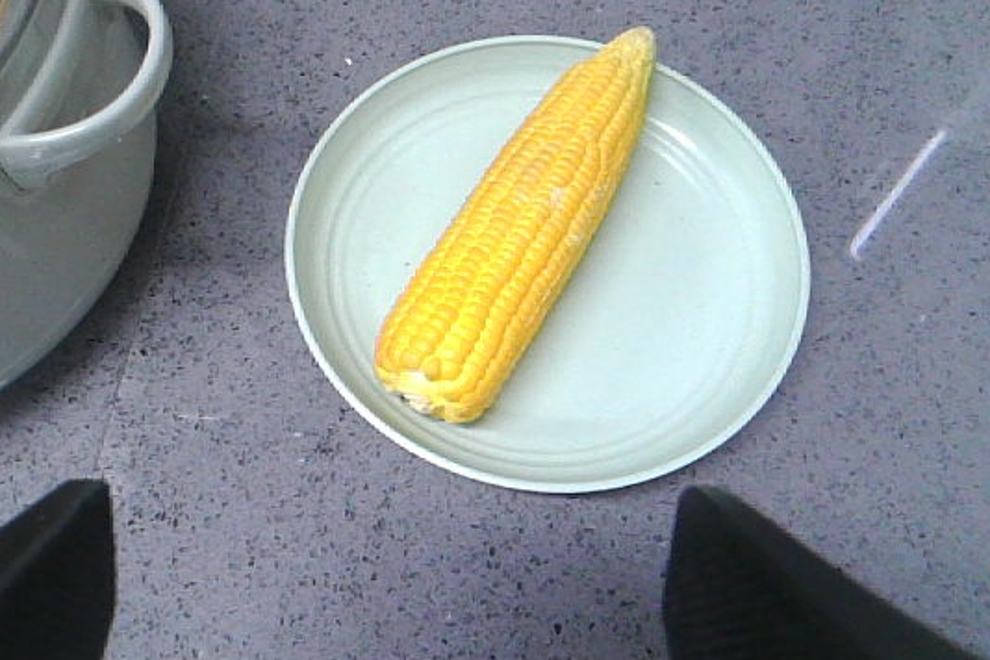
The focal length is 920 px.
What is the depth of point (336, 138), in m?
0.372
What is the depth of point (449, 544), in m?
0.329
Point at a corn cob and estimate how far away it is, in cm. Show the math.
Location: (464, 321)
Edges: (477, 185), (582, 250)
Span in pixels = √((582 − 477)² + (250 − 185)²) = 123 px
Real span ≈ 4.5 cm
Distance = focal length × real span ÷ span in pixels = 920 × 4.5 ÷ 123 = 33.7 cm
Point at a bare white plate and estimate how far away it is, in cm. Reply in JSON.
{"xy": [670, 336], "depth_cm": 35.2}
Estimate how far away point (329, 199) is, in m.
0.369
